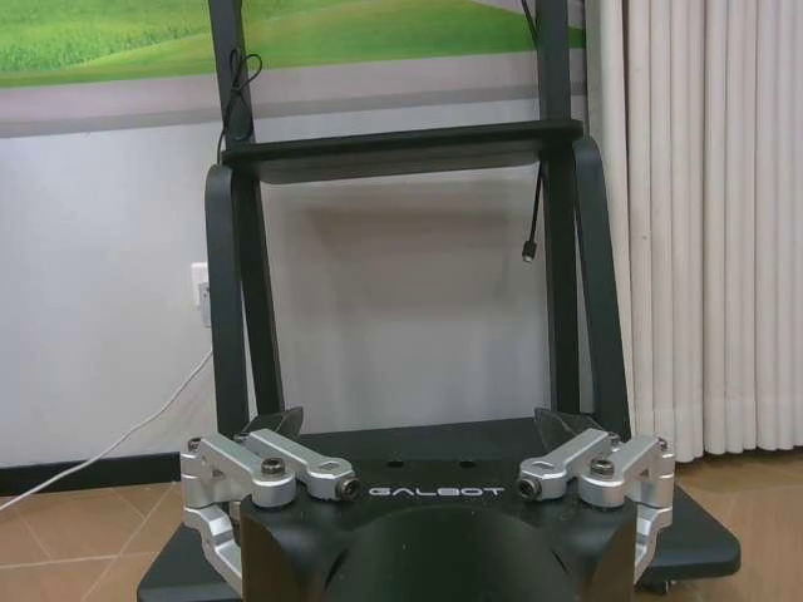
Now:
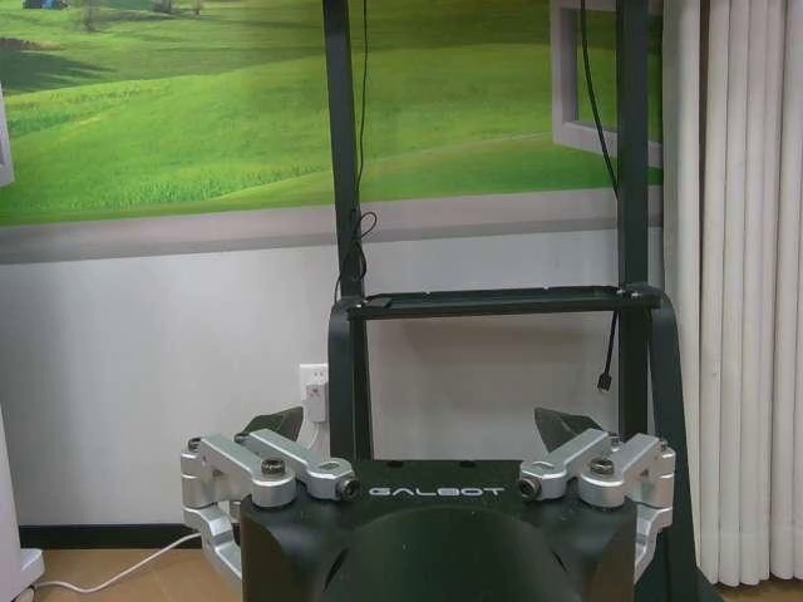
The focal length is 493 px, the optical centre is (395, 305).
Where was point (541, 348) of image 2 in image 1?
[463, 233]
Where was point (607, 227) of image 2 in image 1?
[529, 96]
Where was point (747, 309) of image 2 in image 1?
[675, 164]
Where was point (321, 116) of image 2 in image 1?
out of view
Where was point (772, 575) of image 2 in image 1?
[705, 451]
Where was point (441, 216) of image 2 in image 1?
[345, 85]
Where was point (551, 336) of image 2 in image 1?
[474, 220]
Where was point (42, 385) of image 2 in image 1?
out of view
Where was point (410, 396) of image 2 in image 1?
[322, 296]
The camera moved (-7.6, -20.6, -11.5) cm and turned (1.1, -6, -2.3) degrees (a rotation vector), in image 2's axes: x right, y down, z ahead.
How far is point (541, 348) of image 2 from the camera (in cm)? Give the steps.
In image 1: (463, 233)
Lens distortion: small
Corrected for the turn = (463, 233) rotated by (-1.1, 6, 2.3) degrees = (519, 245)
Parallax in y = 245 - 348 = -103 px
Pixels from centre = 245 - 305 = -60 px
Depth = (focal length · move down - pixels from centre · move ahead) / parallax = (493 · (-20.6) - (-60) · (-11.5)) / (-103) = (-10155.8 - 690) / (-103) = -10845.8 / (-103) = 105.3 cm
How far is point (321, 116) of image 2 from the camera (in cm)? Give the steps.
In image 1: out of view, so can't triangulate
Depth by eye ≈ 102.7 cm
